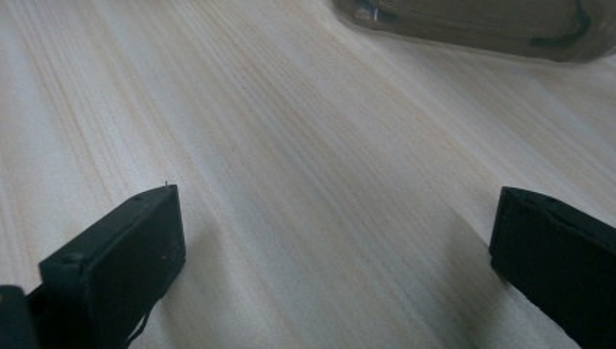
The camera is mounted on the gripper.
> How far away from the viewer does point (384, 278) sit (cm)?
roughly 9.2 cm
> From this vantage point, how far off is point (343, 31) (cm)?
roughly 14.0 cm
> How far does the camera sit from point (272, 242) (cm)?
roughly 9.7 cm
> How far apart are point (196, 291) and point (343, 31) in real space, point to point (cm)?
roughly 12.0 cm
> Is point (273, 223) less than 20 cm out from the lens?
yep
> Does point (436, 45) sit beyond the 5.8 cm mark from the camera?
yep
